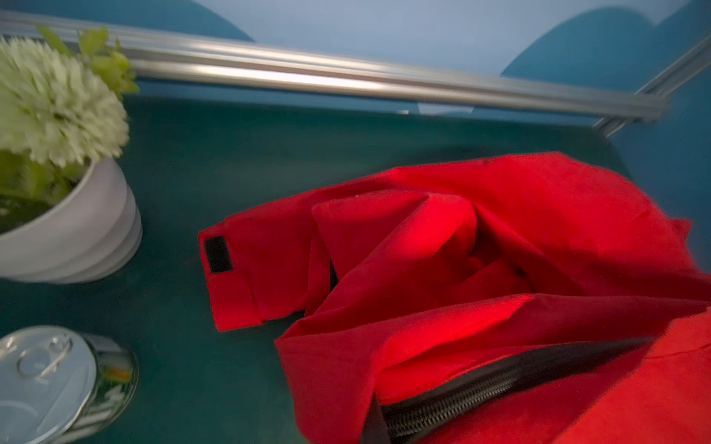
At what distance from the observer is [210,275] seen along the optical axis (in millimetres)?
247

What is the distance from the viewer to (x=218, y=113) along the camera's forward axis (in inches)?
13.78

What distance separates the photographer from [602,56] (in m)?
0.447

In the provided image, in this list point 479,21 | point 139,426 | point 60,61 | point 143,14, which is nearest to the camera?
point 60,61

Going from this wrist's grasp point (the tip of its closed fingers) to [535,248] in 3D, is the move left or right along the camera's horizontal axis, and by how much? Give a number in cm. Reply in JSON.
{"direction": "right", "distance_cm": 18.2}

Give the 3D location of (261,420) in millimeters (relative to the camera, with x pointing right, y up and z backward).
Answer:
(-84, -158, -236)

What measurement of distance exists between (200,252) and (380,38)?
0.343 meters

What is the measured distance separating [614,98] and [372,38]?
53.3cm

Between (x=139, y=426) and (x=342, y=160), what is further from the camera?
(x=342, y=160)

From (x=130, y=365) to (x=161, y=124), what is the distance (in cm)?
27.0

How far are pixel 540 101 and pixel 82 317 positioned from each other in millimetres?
688

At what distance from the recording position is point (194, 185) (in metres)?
0.303

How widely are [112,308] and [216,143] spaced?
21.0cm

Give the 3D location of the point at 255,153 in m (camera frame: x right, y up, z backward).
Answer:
(-0.131, 0.114, -0.341)

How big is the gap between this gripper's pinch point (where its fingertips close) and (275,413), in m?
0.194

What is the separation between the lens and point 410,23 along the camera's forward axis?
1.070 feet

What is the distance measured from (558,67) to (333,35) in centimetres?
42.1

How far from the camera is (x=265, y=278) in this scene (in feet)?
0.826

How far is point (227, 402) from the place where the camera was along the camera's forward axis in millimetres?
234

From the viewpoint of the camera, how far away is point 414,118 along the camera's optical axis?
0.455m

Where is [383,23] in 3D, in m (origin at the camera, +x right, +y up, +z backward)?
(0.043, 0.262, -0.319)

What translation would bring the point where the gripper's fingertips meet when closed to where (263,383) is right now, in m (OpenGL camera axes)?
(-0.085, -0.080, -0.153)

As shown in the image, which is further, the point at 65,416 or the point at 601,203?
the point at 601,203

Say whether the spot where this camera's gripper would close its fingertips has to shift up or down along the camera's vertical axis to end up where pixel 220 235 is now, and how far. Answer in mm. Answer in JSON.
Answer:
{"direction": "up", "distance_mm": 57}

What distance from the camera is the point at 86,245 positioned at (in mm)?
182

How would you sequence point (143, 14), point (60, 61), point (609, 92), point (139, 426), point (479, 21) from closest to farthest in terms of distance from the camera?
point (60, 61), point (139, 426), point (143, 14), point (479, 21), point (609, 92)
